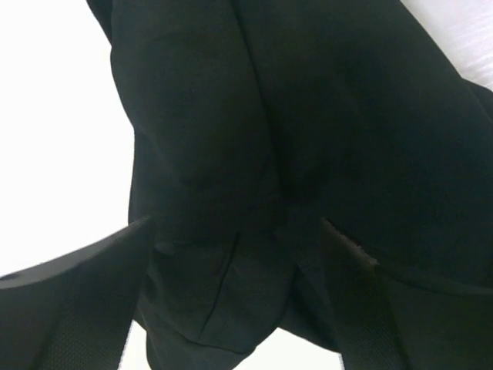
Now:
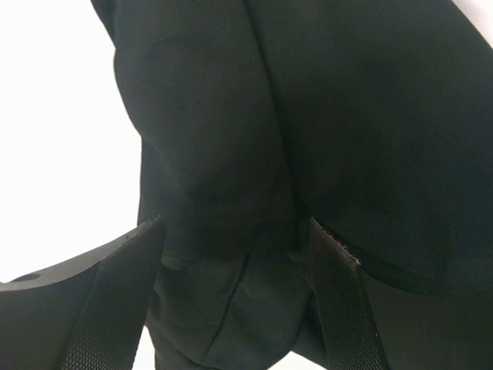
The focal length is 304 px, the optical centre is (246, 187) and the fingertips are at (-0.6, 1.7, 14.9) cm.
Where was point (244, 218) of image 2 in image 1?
[236, 200]
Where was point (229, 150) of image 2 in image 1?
[221, 138]
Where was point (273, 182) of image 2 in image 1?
[261, 167]
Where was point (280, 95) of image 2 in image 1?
[265, 88]
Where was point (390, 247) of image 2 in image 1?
[366, 224]
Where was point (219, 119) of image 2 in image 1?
[211, 109]
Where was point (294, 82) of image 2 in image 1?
[279, 78]
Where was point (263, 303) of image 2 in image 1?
[252, 281]
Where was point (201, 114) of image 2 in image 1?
[194, 105]
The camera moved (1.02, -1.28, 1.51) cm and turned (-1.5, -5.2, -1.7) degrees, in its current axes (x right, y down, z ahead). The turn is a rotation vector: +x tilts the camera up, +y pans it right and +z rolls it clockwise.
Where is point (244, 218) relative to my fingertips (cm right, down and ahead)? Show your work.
Same point in image 1: (236, 200)
Lens distortion: small
With the camera's turn undone = (236, 200) rotated by (1.5, 5.2, 1.7) degrees = (263, 192)
Parallax in y = 192 - 218 = -26 px
Pixels from centre = 192 - 187 = 5 px
Depth = (focal length * move down - pixels from centre * move ahead) / parallax = (304 * (-1.28) - 5 * 1.51) / (-26) = (-389.12 - 7.55) / (-26) = -396.67 / (-26) = 15.3 cm
Right of the camera = (x - centre x) * depth / focal length = (244 - 246) * 15.3 / 304 = -0.1 cm
Down from the camera = (y - centre y) * depth / focal length = (218 - 187) * 15.3 / 304 = 1.6 cm
Offset = (right, down, depth) - fingertips = (-0.1, 1.6, 15.3) - (-0.6, 1.7, 14.9) = (0.5, -0.1, 0.4) cm
Between the fingers? yes
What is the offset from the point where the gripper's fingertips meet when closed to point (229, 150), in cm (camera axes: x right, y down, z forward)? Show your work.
Same point in image 1: (221, 138)
Lens distortion: small
With the camera's turn undone = (221, 138) rotated by (1.5, 5.2, 1.7) degrees = (250, 130)
Parallax in x = 250 - 229 = 21 px
Pixels from centre = 250 - 246 = 4 px
Depth = (focal length * move right - pixels from centre * move ahead) / parallax = (304 * 1.02 - 4 * 1.51) / 21 = (310.08 - 6.04) / 21 = 304.04 / 21 = 14.5 cm
Right of the camera = (x - centre x) * depth / focal length = (229 - 246) * 14.5 / 304 = -0.8 cm
Down from the camera = (y - centre y) * depth / focal length = (150 - 187) * 14.5 / 304 = -1.8 cm
Offset = (right, down, depth) - fingertips = (-0.8, -1.8, 14.5) - (-0.6, 1.7, 14.9) = (-0.2, -3.5, -0.4) cm
Between the fingers? no
